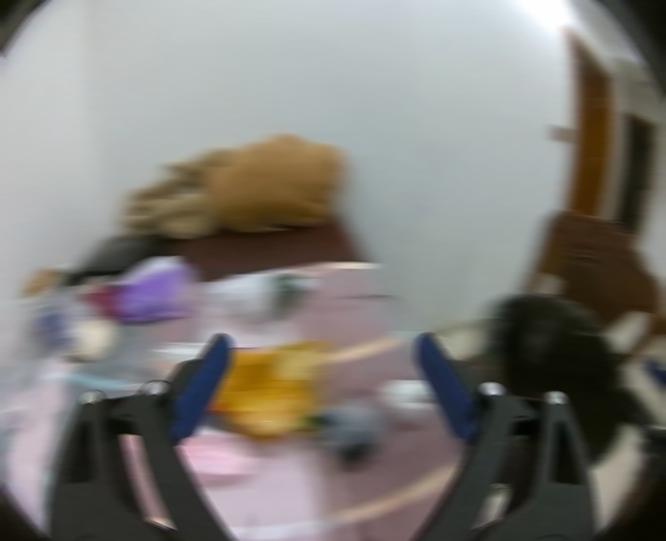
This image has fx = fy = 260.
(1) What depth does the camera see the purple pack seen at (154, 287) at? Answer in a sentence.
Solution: It's roughly 14.4 inches from the lens.
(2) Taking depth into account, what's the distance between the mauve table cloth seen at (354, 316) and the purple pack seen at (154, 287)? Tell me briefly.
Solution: Estimated: 13.2 inches.
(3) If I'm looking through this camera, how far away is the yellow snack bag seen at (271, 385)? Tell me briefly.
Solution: Looks like 8.6 inches.
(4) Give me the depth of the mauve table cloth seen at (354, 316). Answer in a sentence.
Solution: It's about 14.8 inches away.
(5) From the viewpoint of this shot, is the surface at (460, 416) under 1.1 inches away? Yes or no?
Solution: No
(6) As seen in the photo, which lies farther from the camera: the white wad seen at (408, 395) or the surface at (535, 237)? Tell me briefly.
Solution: the surface at (535, 237)
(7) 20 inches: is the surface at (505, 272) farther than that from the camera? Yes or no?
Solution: Yes
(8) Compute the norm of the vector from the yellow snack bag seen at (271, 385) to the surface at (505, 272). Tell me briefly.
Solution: About 55.4 inches.
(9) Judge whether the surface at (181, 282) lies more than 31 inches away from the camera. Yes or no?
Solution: No
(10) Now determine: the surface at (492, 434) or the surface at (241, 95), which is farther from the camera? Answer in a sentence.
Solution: The surface at (241, 95) sits farther back.
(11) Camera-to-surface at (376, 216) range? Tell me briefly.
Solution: Roughly 35.4 inches.
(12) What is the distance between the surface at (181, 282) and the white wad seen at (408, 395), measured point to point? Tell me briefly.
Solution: Around 15.8 inches, point to point.
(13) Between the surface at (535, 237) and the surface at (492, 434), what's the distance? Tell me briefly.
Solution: Roughly 60.3 inches in a straight line.
